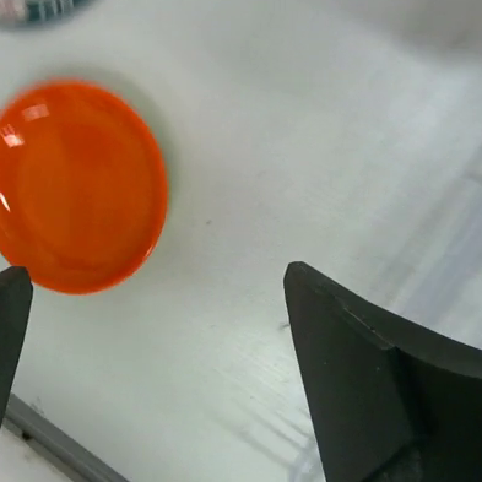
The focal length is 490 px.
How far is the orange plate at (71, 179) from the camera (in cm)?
35.5
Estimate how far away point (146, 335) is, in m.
0.367
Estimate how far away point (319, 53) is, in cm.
30.9
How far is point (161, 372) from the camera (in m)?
0.368
